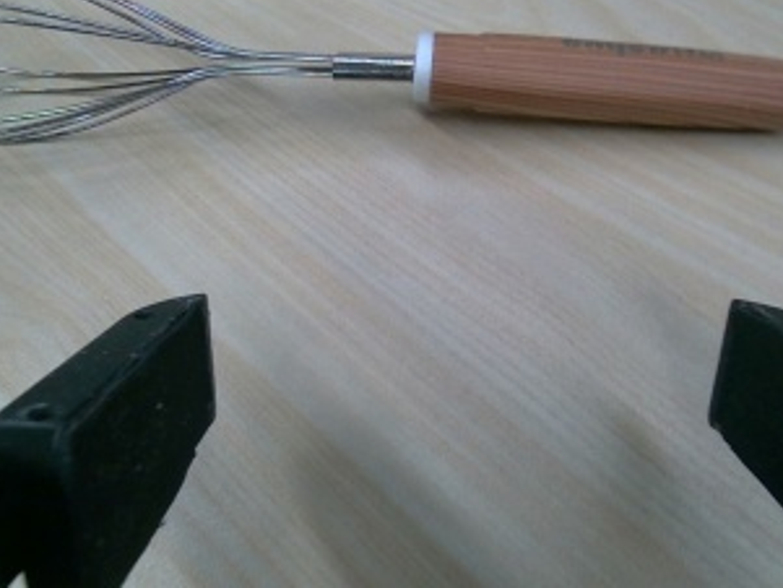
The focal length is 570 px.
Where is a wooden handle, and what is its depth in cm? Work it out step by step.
Location: (511, 74)
Edge pixels: (666, 127), (672, 49)
Span in the image = √((672 − 666)² + (127 − 49)²) = 78 px
Real span ≈ 1.8 cm
Distance = focal length × real span ÷ span in the image = 570 × 1.8 ÷ 78 = 13.2 cm
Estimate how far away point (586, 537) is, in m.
0.105
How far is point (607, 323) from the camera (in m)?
0.125
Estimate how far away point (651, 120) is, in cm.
14.1
